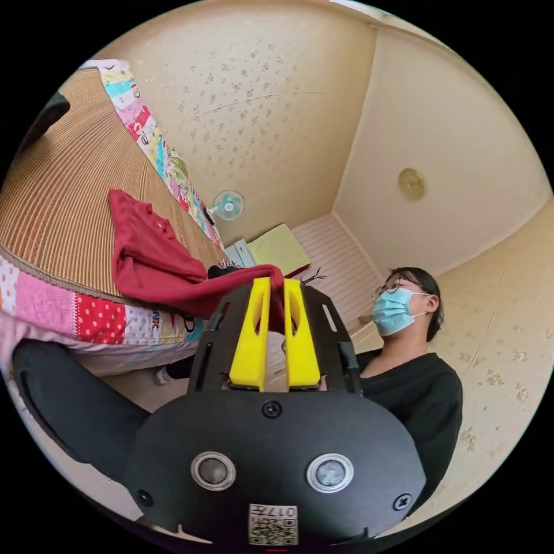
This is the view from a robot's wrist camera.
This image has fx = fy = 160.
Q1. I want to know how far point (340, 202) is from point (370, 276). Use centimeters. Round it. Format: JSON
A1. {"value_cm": 161}

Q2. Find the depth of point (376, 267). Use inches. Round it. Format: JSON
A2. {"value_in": 114}

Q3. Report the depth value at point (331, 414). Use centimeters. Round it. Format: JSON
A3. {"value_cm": 4}

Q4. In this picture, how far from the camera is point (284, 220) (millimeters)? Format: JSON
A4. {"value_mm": 3038}

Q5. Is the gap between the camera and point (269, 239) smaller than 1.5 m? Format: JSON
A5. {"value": false}

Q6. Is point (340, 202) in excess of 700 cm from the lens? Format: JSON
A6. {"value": false}

